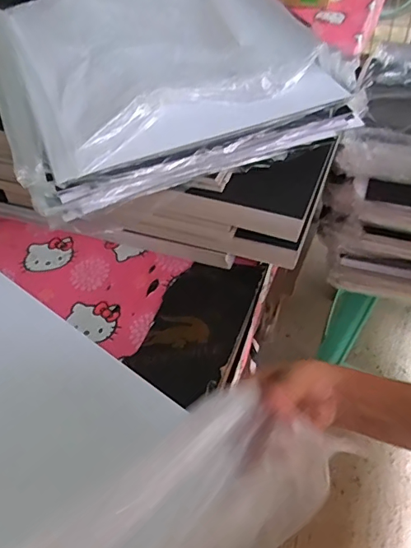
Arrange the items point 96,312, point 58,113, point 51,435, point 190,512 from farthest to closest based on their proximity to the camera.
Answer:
1. point 96,312
2. point 58,113
3. point 51,435
4. point 190,512

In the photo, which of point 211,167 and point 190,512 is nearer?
point 190,512

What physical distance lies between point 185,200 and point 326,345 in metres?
1.06

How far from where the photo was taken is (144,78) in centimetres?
68.6

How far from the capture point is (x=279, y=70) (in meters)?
0.66

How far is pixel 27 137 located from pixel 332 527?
1.29m

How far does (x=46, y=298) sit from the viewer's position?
2.470ft

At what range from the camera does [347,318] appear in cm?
151.1

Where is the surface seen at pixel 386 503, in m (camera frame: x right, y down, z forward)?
(0.510, 0.649, 1.355)

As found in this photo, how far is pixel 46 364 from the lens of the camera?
2.177ft

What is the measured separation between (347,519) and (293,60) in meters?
1.23

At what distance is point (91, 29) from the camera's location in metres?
0.81

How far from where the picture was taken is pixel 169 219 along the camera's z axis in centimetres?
72.0

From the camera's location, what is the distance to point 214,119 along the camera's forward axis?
2.042ft

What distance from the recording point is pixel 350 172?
3.347 ft

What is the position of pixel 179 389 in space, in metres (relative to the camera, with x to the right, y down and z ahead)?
(-0.034, 0.153, 0.633)

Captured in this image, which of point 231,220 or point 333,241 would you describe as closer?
point 231,220

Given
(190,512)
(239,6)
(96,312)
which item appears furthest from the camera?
(239,6)

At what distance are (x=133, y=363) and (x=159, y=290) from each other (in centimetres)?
13.7

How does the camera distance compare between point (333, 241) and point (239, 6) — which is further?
point (333, 241)

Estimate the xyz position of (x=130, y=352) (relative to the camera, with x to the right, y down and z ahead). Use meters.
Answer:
(-0.106, 0.112, 0.680)

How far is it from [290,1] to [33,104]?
103.4 centimetres

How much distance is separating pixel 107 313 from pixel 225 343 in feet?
0.61
